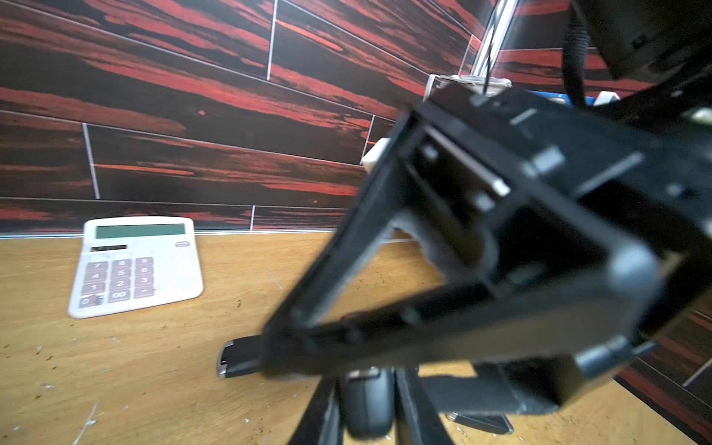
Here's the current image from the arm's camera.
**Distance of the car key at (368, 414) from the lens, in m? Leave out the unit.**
0.069

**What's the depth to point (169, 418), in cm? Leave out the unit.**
21.6

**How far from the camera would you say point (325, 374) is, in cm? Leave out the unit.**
6.0

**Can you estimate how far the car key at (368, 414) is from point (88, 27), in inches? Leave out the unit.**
19.6

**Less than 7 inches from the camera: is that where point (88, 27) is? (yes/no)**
No

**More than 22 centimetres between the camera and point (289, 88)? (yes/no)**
Yes

